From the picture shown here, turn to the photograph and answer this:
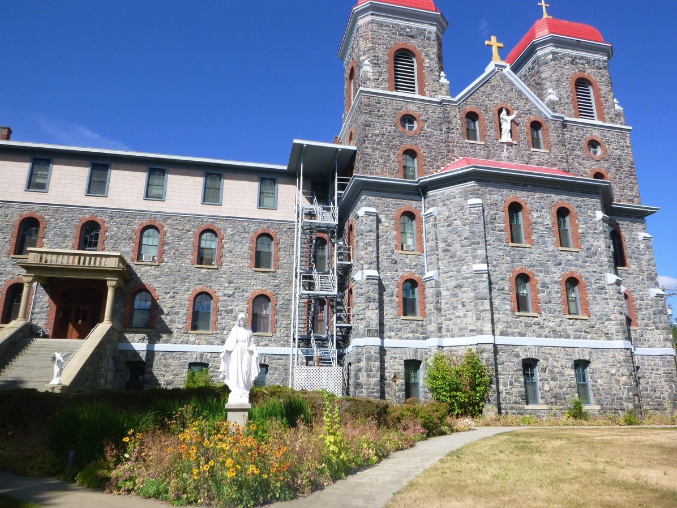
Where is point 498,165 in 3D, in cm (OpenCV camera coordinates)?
(780, -432, 2509)

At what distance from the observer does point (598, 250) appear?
23.4m

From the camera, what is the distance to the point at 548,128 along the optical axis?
2757 centimetres

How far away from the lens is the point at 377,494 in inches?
376

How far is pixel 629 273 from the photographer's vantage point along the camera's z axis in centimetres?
2661

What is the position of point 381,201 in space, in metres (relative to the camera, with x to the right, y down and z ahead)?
(2.02, -2.46, 24.40)

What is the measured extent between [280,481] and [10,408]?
341 inches

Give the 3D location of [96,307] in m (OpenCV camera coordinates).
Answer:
(-12.19, 2.71, 26.00)

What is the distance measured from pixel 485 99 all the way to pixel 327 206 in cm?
1011

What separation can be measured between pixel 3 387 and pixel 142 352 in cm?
668

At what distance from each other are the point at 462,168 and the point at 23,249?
2189cm

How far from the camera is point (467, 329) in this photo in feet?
70.1

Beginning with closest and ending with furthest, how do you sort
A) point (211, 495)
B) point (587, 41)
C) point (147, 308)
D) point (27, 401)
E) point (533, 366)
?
point (211, 495) → point (27, 401) → point (533, 366) → point (147, 308) → point (587, 41)

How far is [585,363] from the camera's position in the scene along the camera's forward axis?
21956 millimetres

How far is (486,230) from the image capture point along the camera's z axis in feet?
74.1

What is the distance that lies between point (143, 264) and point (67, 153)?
7409 mm

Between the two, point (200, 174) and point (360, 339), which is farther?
point (200, 174)

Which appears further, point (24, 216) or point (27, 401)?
point (24, 216)

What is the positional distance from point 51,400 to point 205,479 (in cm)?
722

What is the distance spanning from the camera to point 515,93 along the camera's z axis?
90.7ft

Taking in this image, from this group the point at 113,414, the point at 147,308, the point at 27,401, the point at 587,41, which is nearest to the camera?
the point at 113,414

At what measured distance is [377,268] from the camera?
76.0 ft

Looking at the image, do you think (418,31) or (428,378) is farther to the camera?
(418,31)
